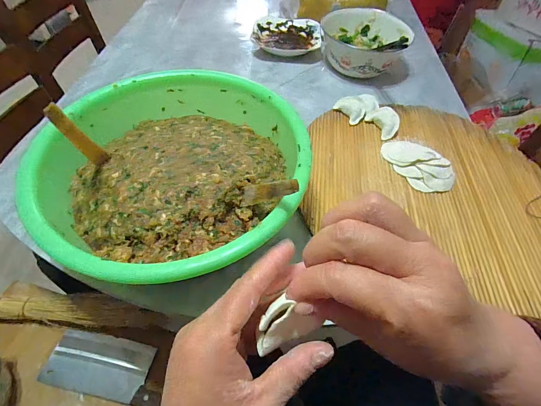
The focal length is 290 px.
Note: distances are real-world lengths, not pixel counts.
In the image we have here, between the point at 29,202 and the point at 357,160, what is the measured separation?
456mm

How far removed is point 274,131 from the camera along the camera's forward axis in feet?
1.44

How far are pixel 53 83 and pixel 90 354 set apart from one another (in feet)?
2.68

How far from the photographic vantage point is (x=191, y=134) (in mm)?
406

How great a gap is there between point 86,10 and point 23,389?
1.23 meters

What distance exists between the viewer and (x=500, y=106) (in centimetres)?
112.5

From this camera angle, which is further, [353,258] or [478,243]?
[478,243]

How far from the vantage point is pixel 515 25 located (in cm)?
120.8

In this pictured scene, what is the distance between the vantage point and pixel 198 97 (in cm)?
48.2

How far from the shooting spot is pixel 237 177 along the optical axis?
1.183ft

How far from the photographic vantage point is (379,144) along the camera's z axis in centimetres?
52.1

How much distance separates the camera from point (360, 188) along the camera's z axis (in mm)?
461

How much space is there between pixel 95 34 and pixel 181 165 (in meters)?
1.14

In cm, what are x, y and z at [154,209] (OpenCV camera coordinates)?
(-13.6, 0.7, 33.6)

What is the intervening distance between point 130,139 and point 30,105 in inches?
25.97

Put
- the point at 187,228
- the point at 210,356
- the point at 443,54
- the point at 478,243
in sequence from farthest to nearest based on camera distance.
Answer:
the point at 443,54, the point at 478,243, the point at 187,228, the point at 210,356

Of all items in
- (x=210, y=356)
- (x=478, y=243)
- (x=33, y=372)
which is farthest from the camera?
(x=33, y=372)

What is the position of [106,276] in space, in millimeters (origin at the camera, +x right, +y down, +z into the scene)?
(-154, 69, 271)

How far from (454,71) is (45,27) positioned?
1835mm

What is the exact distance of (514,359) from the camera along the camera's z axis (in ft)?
0.53

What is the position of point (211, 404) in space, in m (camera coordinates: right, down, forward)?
(-0.030, 0.103, 0.148)

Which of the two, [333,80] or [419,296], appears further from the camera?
[333,80]

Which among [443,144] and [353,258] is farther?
[443,144]
